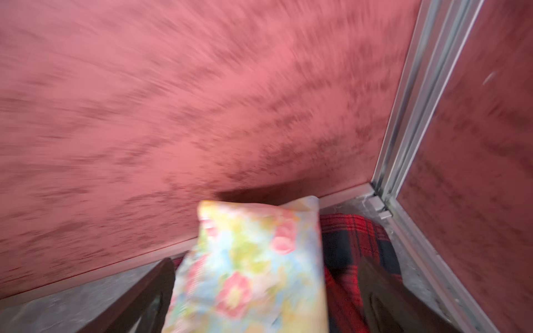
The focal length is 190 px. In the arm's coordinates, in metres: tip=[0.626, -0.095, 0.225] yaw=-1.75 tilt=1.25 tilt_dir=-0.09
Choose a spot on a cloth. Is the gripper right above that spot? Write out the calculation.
Cloth: pixel (248, 285)
Spot straight below the gripper: (294, 309)
Gap right in the image ≈ -0.050 m
Gap up in the image ≈ 0.025 m
Image right, in the arm's axes = (cos(yaw), sin(yaw)) = (cos(-1.75), sin(-1.75)) = (-0.178, -0.984)
Image up, in the arm's axes = (-sin(yaw), cos(yaw)) = (0.984, -0.178)
Move = gap right × image right + gap up × image up = -0.050 × (-0.178, -0.984) + 0.025 × (0.984, -0.178) = (0.034, 0.045) m
New position = tip + move = (0.626, -0.095) + (0.034, 0.045) = (0.660, -0.050) m
Length of the move = √(0.034² + 0.045²) = 0.056 m
Lined up (within 0.02 m)? 0.056 ≥ 0.02, so no
